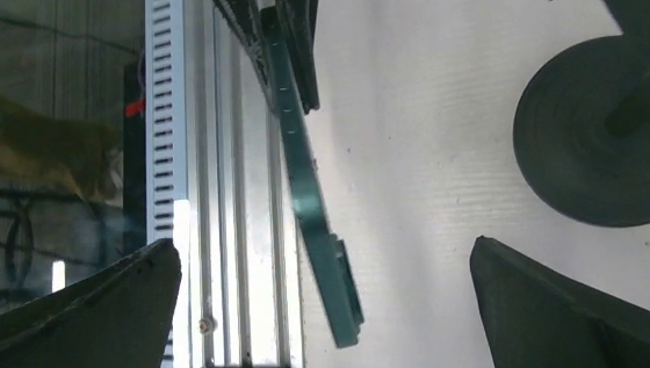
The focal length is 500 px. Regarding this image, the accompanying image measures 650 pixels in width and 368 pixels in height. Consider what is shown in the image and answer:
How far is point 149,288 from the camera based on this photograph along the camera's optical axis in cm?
12.3

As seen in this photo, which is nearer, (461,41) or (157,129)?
(461,41)

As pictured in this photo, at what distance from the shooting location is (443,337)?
1.023ft

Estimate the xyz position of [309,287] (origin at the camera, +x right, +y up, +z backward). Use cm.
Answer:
(-1.1, -7.1, -34.5)

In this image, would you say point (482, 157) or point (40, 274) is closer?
point (482, 157)

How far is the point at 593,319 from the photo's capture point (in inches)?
3.27

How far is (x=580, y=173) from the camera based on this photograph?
0.284m

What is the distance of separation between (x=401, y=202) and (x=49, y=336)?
268 millimetres

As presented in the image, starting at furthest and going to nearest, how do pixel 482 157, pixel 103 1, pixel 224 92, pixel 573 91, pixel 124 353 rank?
pixel 103 1
pixel 224 92
pixel 482 157
pixel 573 91
pixel 124 353

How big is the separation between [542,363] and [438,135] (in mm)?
240

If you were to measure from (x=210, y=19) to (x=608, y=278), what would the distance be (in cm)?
33.7

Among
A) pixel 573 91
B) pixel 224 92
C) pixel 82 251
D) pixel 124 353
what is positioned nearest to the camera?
pixel 124 353

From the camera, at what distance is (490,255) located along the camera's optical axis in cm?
13.2

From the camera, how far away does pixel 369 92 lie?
348 mm

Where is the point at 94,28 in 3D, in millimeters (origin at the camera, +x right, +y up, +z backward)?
(-205, 138, -447)

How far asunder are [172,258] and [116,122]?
1.048 feet

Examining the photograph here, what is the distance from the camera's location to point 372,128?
13.54 inches

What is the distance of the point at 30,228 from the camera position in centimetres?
44.3

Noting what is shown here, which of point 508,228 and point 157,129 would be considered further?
point 157,129

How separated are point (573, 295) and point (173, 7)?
400 millimetres

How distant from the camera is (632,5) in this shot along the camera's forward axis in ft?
0.398

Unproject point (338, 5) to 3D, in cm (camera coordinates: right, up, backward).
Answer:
(1.0, 13.0, -36.4)

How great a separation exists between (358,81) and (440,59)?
5.8cm
